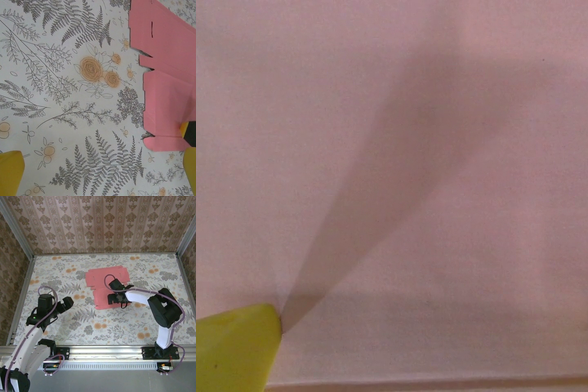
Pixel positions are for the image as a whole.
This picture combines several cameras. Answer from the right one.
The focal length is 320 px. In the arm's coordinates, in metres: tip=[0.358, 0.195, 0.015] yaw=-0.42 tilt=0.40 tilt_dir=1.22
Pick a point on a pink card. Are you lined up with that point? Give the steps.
Pink card: pixel (431, 163)
Where the gripper would land: (437, 314)
Gap right in the image: about -0.002 m
Gap up in the image: about 0.045 m
Image right, in the arm's axes = (cos(yaw), sin(yaw)) = (cos(-0.42), sin(-0.42)) = (0.913, -0.408)
Image up, in the arm's axes = (-sin(yaw), cos(yaw)) = (0.408, 0.913)
Move = gap right * image right + gap up * image up = -0.002 * (0.913, -0.408) + 0.045 * (0.408, 0.913) = (0.017, 0.042) m
New position = tip + move = (0.358, 0.195) + (0.017, 0.042) = (0.375, 0.237) m
Distance to move = sqrt(0.017^2 + 0.042^2) = 0.045 m
Lined up (within 0.02 m)? 0.045 >= 0.02, so no
